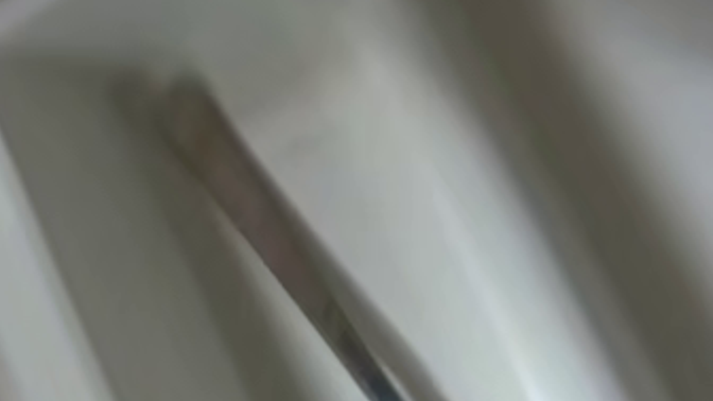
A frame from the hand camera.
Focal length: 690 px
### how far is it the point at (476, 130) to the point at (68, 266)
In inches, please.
4.4 in.

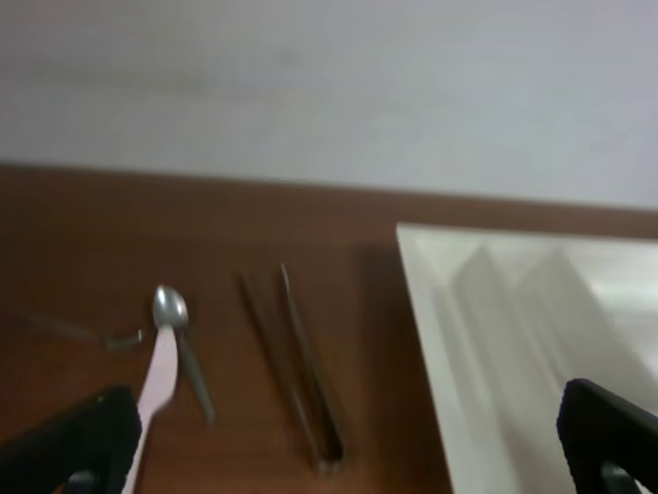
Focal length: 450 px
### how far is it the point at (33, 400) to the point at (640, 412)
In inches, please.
15.0 in.

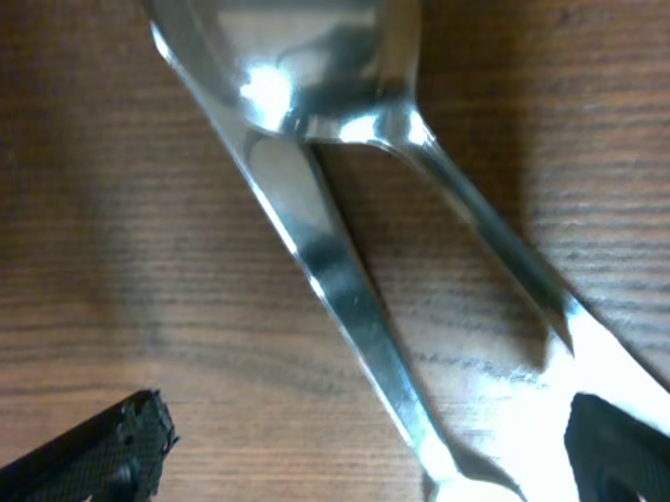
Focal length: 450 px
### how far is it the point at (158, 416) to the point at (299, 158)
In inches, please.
2.4 in.

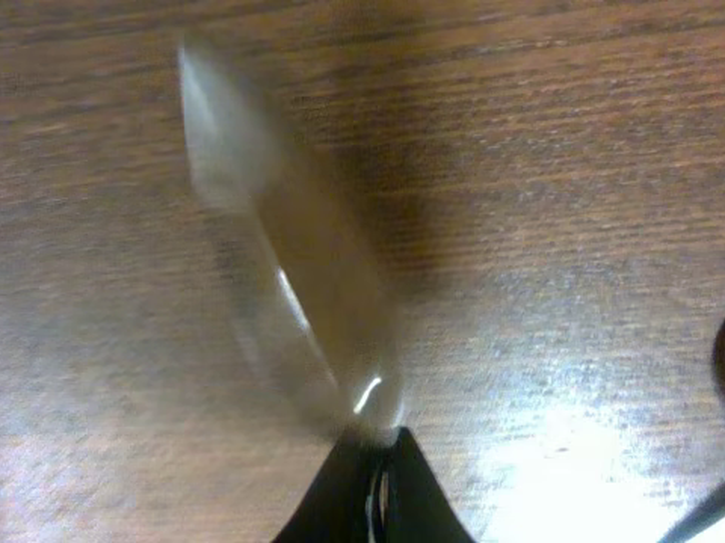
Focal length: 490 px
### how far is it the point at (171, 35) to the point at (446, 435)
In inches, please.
3.6 in.

